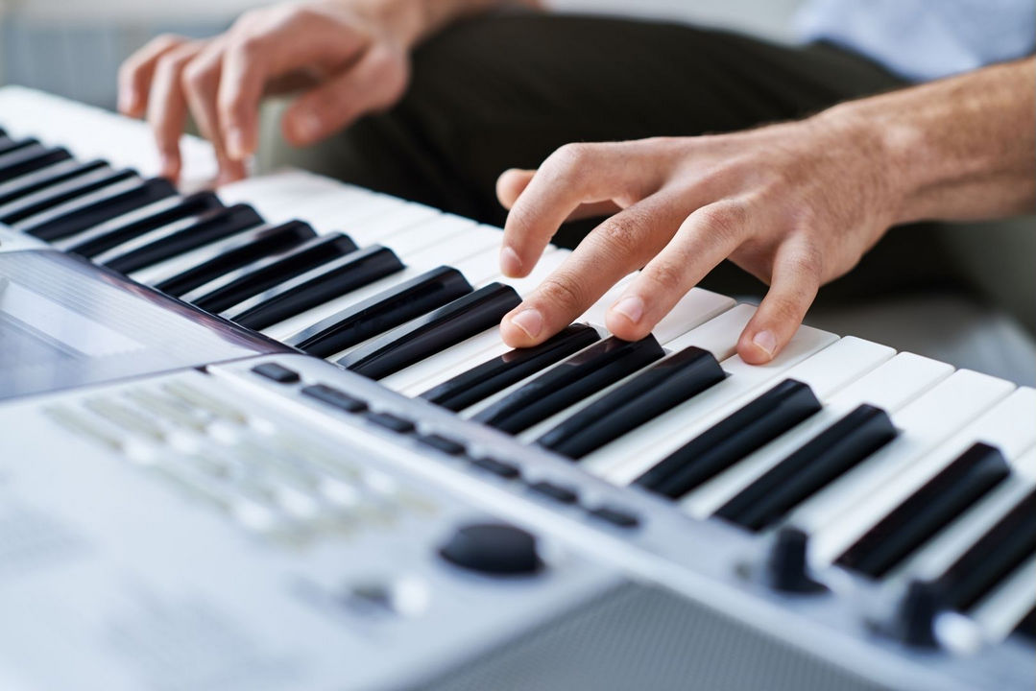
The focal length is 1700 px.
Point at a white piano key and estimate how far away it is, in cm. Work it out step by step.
Location: (838, 405)
Opposite edges: (685, 509), (931, 360)
Size in the image = √((931 − 685)² + (509 − 360)²) = 288 px
Physical size ≈ 10.8 cm
Depth = focal length × physical size ÷ size in the image = 1700 × 10.8 ÷ 288 = 63.8 cm
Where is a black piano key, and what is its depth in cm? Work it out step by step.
Location: (571, 383)
Opposite edges: (477, 420), (656, 342)
Size in the image = √((656 − 477)² + (420 − 342)²) = 195 px
Physical size ≈ 7.4 cm
Depth = focal length × physical size ÷ size in the image = 1700 × 7.4 ÷ 195 = 64.5 cm
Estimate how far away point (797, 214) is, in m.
0.765
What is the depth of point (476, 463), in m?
0.574
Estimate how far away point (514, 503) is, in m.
0.553
